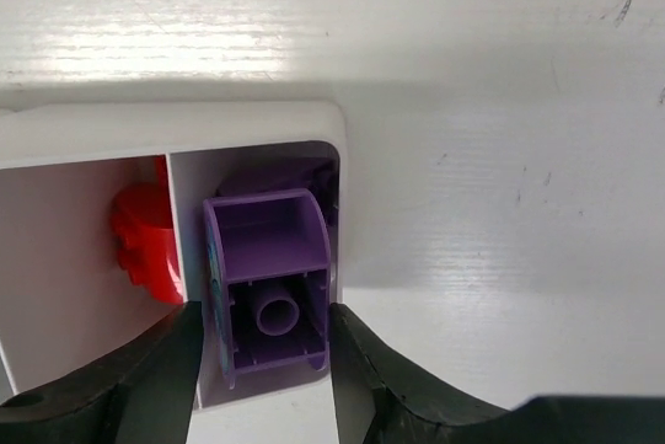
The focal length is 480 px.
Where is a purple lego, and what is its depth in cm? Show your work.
Pixel: (267, 240)
Edge pixels: (263, 193), (278, 366)
Apparent size = sqrt((278 - 263)^2 + (366 - 193)^2) = 174 px
True size: about 5.4 cm
Distance from the camera = focal length * true size / apparent size = 480 * 5.4 / 174 = 14.9 cm
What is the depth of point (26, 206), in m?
0.144
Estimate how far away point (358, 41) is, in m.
0.194
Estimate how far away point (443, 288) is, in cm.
23.7
